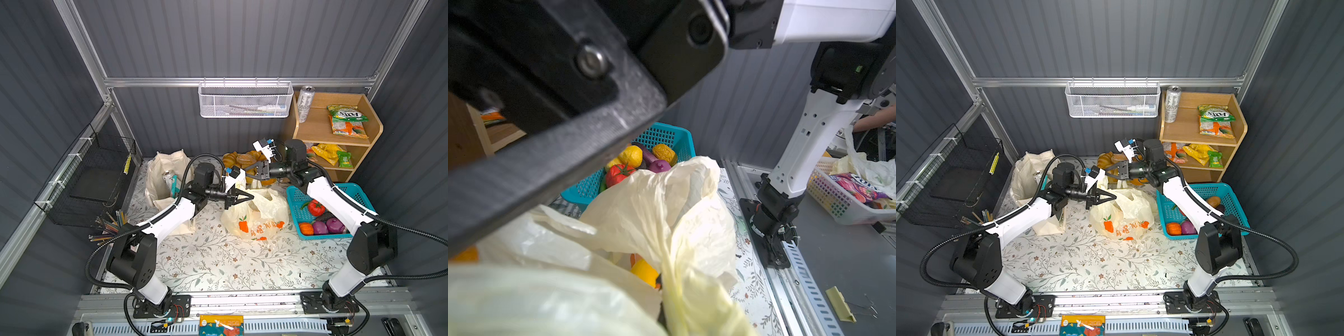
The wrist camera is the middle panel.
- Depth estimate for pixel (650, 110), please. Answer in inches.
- Estimated at 2.5 inches.
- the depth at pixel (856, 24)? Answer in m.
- Estimated at 0.192 metres.
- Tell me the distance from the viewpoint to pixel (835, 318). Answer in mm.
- I'd estimate 359 millimetres.
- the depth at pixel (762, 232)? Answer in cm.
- About 46.3 centimetres.
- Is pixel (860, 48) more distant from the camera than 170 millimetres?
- Yes.
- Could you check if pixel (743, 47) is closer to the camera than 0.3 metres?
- Yes.
